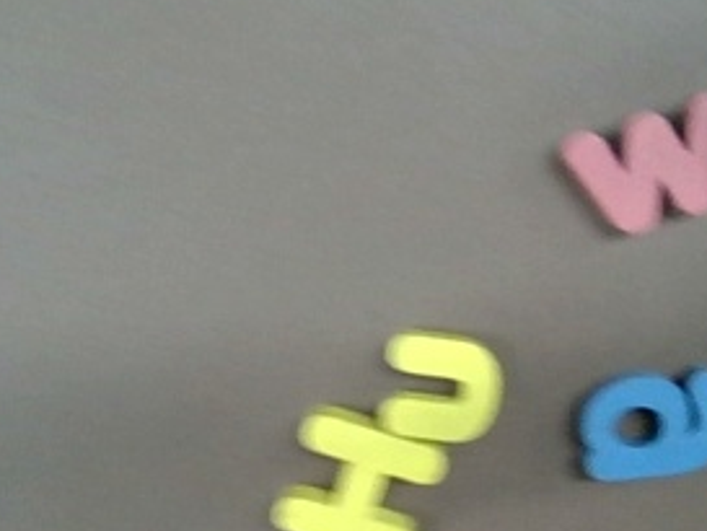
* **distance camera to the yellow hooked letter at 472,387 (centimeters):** 22.0
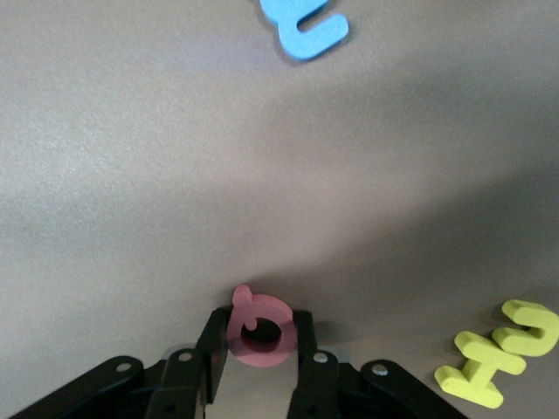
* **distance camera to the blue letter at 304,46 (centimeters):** 12.4
